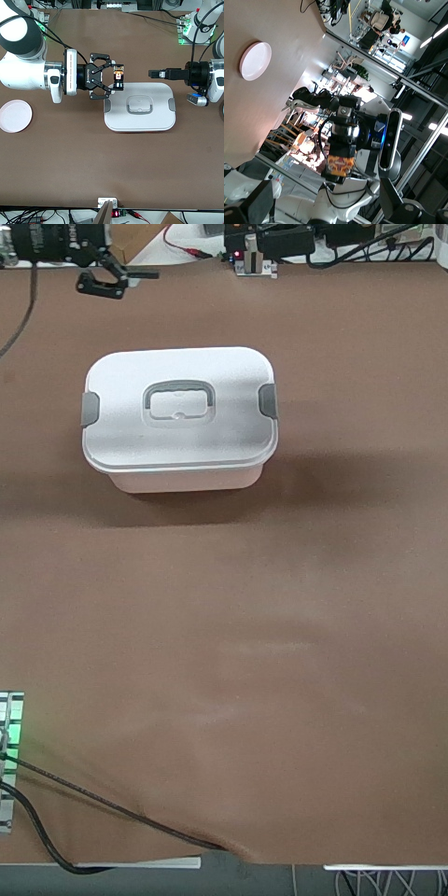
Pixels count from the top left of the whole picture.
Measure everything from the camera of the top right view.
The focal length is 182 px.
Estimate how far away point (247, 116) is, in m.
0.914
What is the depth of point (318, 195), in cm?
63.0
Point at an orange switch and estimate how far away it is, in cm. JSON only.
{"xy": [340, 165], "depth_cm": 29.6}
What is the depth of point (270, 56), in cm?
80.4
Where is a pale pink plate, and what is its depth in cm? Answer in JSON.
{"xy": [255, 61], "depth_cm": 72.9}
